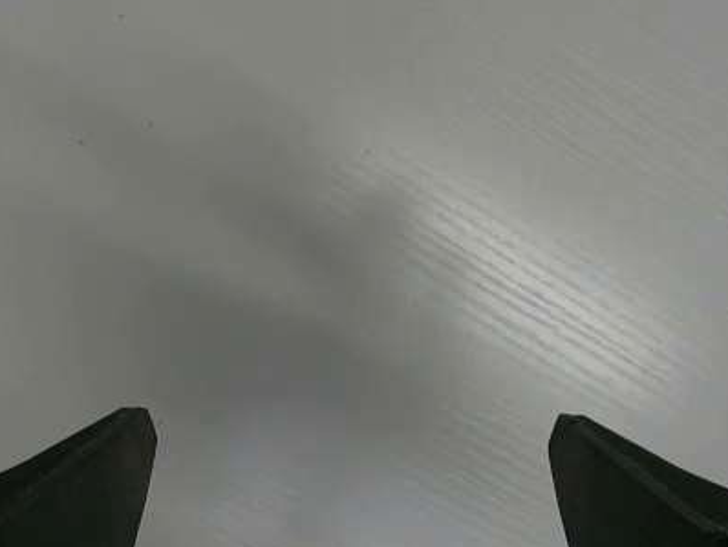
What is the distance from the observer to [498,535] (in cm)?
28.4

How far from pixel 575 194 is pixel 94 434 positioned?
0.207m

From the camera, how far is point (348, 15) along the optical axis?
27.5cm

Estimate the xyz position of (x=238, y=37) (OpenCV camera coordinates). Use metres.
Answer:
(-0.047, -0.088, 0.276)

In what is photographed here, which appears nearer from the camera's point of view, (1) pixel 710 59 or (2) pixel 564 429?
(2) pixel 564 429

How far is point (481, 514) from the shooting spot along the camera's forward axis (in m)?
0.284

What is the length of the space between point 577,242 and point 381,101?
0.301 feet

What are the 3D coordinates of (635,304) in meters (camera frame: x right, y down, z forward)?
(0.105, 0.012, 0.279)

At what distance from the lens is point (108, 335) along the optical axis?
0.927ft

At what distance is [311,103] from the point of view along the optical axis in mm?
277

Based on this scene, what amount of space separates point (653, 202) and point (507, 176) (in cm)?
5.7

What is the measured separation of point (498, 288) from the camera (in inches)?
10.99

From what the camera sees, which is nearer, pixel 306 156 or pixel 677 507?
pixel 677 507

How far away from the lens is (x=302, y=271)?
28.0 cm

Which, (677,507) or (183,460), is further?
(183,460)

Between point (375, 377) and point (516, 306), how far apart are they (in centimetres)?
6.1

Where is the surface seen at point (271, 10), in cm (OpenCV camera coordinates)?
(-3.5, -9.8, 27.5)

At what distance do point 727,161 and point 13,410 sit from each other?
0.296 metres

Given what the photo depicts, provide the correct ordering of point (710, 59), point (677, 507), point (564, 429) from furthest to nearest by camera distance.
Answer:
point (710, 59), point (564, 429), point (677, 507)

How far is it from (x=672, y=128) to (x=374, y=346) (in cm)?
13.9

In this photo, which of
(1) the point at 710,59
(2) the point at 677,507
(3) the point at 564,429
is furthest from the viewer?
(1) the point at 710,59

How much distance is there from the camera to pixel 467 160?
0.909 feet

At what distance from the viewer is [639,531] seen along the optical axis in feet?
0.333
